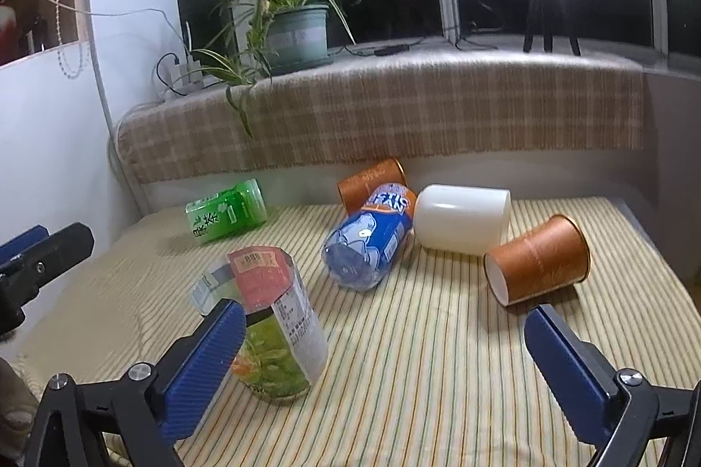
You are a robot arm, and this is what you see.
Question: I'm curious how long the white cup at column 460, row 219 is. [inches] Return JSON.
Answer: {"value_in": 3.9}

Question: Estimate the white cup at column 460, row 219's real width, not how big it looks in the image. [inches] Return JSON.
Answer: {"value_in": 2.7}

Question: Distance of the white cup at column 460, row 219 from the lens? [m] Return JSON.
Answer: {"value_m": 0.334}

